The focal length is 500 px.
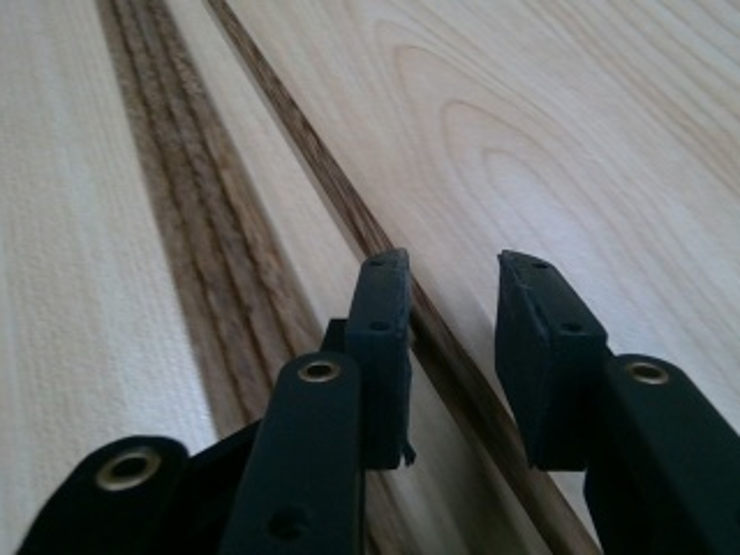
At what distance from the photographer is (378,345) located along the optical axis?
7.2 cm

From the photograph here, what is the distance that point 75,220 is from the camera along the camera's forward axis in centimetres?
14.3

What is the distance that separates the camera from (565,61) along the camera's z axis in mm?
148

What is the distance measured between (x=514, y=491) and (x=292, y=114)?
11.7 centimetres

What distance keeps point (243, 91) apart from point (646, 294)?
0.129 m

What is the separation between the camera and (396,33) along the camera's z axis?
0.534 feet

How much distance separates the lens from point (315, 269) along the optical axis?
124mm

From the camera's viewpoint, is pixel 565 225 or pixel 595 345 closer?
pixel 595 345

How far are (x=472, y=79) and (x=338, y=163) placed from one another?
4.9 centimetres

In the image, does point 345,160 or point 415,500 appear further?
point 345,160

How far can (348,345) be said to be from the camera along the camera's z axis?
0.073 m

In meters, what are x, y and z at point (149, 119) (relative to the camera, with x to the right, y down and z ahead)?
(-0.066, -0.048, 0.157)

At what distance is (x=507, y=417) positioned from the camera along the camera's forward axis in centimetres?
10.1

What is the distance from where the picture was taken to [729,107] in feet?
0.431

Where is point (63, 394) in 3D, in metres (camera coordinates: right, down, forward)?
(-0.068, 0.026, 0.118)

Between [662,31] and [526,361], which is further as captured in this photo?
[662,31]

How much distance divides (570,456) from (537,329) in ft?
0.066

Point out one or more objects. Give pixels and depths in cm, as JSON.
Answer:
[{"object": "thin dark chopstick", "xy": [306, 149], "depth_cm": 14.4}]
